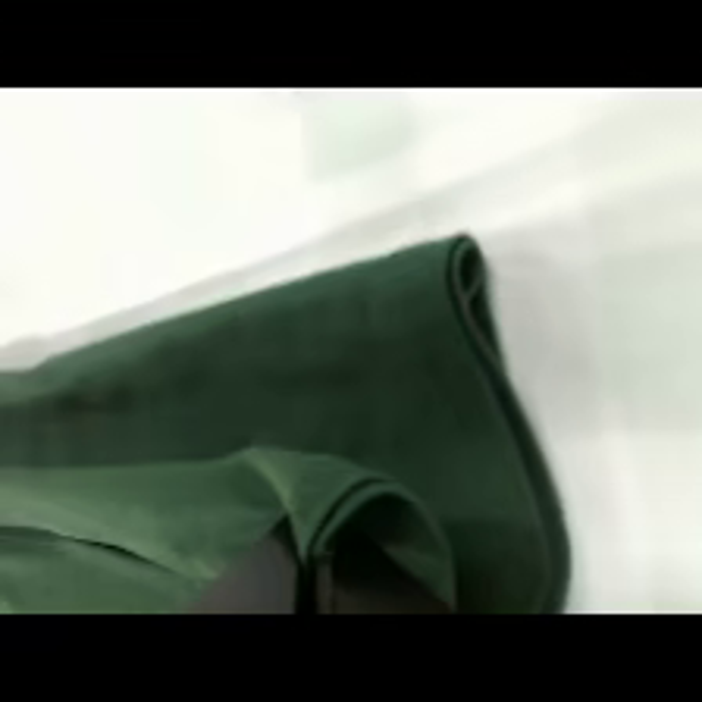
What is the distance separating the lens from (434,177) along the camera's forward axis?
0.653 ft

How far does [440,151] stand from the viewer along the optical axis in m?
0.195

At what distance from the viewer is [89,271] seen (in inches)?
12.89

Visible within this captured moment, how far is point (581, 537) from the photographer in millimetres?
192

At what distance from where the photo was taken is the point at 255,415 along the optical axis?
0.239 metres

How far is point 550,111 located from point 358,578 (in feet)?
0.389

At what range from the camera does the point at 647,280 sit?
16.7 centimetres

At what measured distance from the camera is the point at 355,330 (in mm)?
211

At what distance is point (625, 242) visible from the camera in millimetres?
168

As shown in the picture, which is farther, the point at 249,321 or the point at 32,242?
the point at 32,242

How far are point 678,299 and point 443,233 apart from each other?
0.064 metres

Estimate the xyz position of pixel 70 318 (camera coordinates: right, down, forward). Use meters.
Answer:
(-0.114, -0.035, 0.349)

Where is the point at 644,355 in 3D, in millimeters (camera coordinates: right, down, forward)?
(80, -8, 171)

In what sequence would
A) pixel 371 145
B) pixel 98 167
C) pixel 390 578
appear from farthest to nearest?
pixel 98 167, pixel 371 145, pixel 390 578

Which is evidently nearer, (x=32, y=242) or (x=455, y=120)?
(x=455, y=120)

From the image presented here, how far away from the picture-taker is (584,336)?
0.589 ft

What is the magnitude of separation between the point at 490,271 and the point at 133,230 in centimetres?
16.3

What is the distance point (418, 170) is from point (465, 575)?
0.376 ft

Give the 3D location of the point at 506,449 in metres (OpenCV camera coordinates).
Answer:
(0.055, 0.016, 0.195)

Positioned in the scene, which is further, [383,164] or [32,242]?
[32,242]

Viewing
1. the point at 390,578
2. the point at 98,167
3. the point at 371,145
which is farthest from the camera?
the point at 98,167

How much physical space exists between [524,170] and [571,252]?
24mm
